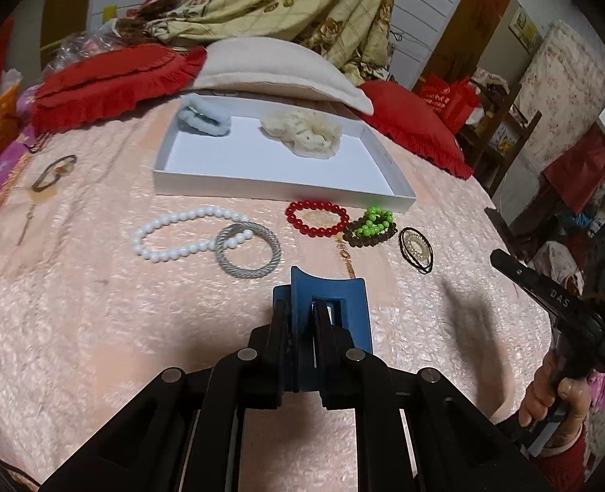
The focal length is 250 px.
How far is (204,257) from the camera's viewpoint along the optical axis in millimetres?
204

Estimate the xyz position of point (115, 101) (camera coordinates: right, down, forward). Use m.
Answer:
(-0.288, -0.225, 0.248)

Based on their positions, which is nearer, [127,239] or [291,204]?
[127,239]

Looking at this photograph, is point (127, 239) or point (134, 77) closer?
point (127, 239)

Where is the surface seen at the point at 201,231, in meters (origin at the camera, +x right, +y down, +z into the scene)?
(-0.095, -0.014, 0.218)

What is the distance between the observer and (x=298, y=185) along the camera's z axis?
25.5 centimetres

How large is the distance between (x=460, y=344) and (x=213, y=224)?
30.7 centimetres

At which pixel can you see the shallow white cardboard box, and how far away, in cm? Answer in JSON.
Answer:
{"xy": [386, 159], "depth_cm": 38.2}

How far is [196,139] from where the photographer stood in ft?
0.967

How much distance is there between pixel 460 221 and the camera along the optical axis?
397mm

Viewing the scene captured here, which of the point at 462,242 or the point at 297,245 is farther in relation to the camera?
the point at 462,242

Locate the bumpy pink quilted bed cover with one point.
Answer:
[82,308]

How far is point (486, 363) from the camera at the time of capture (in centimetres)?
22.6

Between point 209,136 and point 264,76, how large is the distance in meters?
0.191

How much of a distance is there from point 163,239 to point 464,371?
348mm

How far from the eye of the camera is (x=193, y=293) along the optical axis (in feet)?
0.595

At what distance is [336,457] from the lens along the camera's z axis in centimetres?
13.5

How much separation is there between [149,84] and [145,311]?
0.349 m

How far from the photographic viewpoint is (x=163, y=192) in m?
0.224
